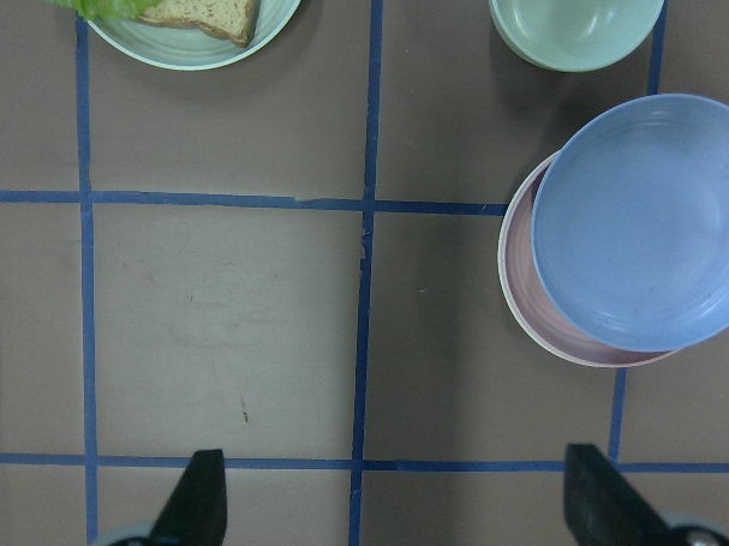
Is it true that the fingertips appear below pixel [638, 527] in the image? no
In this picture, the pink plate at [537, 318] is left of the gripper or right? right
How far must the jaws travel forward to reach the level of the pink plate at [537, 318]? approximately 0.329 meters
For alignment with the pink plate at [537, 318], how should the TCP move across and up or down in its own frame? 0.152 meters right / 0.031 meters down
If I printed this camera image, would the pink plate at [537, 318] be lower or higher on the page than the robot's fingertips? higher
